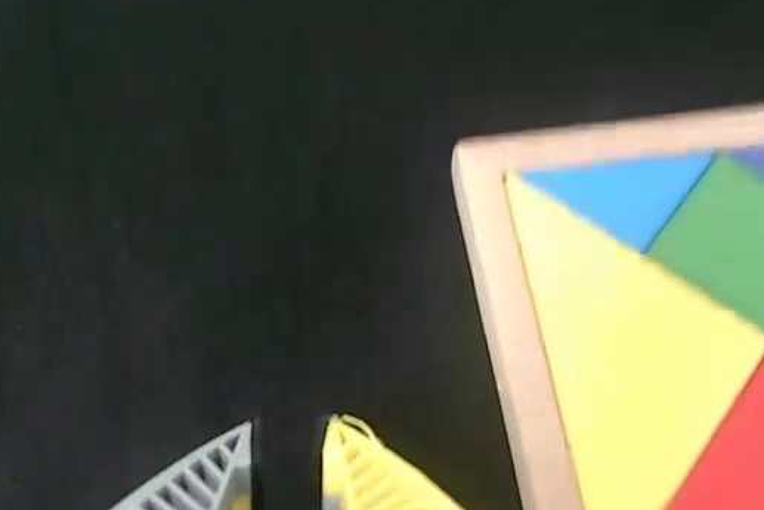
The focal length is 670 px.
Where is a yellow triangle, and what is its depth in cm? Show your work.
Position in the image: (652, 359)
Endpoints: (553, 384), (762, 332)
Size in the image = √((762 − 553)² + (384 − 332)²) = 215 px
True size ≈ 5.0 cm
Depth = focal length × true size ÷ size in the image = 670 × 5.0 ÷ 215 = 15.6 cm
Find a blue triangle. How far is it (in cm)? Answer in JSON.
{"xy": [628, 197], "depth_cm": 16.4}
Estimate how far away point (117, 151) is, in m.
0.173
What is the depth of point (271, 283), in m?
0.163
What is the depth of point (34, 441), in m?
0.151
